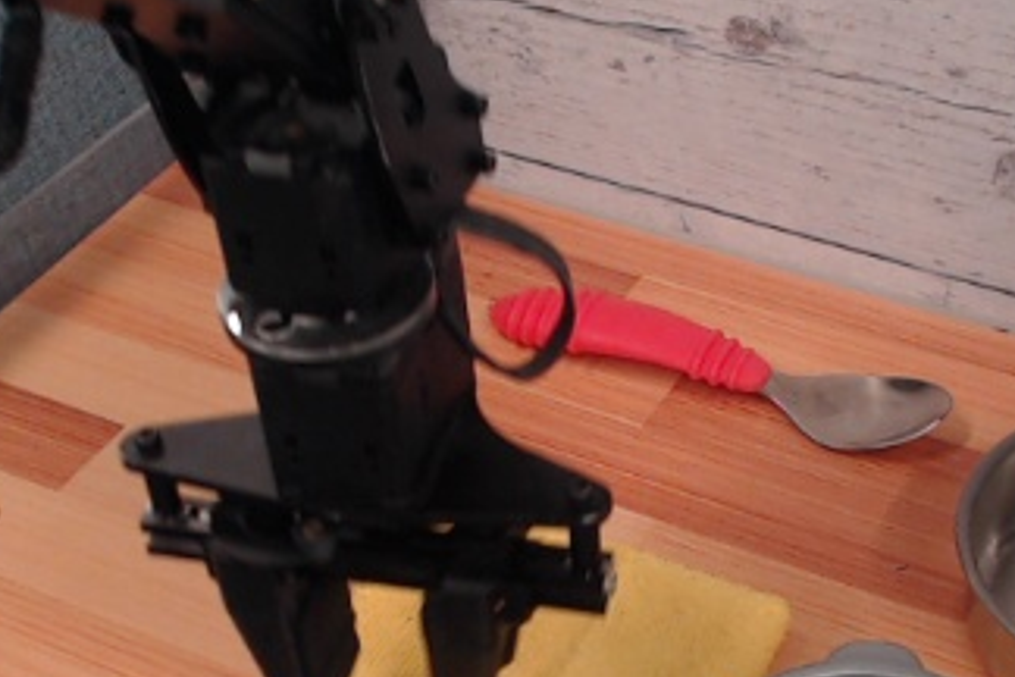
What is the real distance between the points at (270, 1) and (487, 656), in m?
0.155
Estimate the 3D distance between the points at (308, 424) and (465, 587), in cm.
4.6
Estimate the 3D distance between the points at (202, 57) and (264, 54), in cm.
1.6
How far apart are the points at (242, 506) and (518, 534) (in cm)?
5.8
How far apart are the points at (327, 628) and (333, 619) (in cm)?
0.4
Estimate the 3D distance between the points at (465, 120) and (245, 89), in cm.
4.1
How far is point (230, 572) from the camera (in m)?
0.397
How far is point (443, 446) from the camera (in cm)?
39.1
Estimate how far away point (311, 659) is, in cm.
42.5
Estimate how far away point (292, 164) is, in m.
0.324
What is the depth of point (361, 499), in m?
0.377
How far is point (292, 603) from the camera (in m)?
0.409
